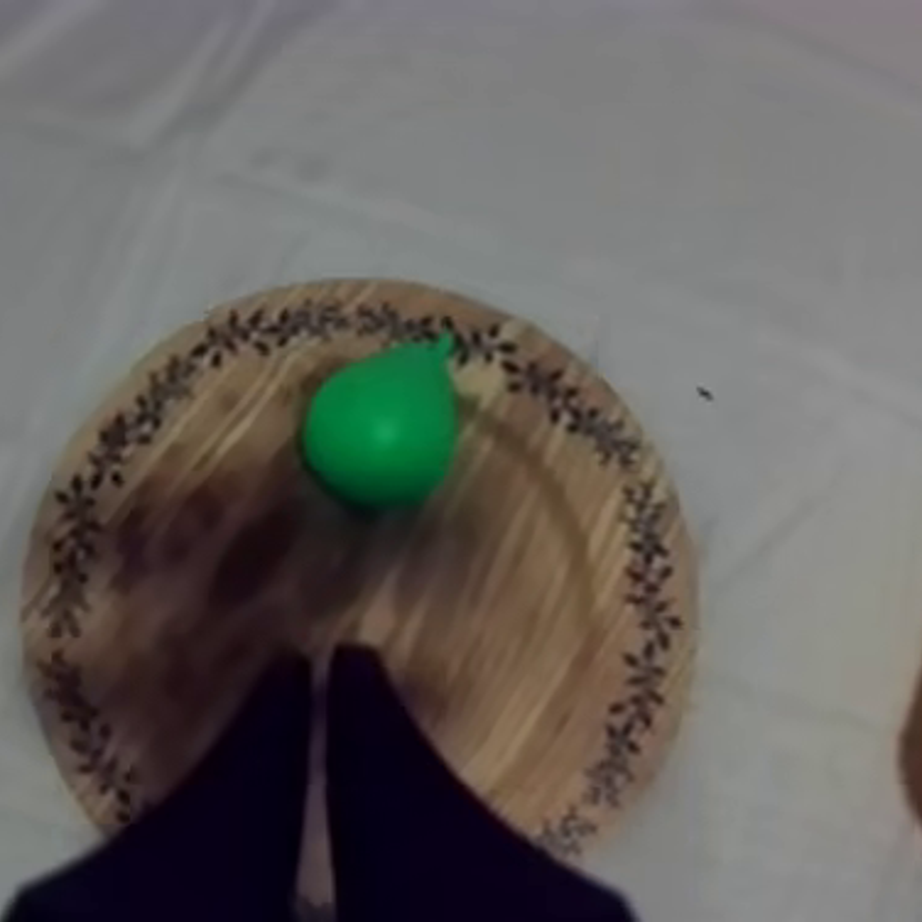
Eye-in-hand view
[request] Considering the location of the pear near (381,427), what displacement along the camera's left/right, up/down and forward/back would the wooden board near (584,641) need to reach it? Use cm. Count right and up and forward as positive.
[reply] (-9.3, 9.4, -3.2)
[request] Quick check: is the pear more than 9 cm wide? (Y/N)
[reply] N
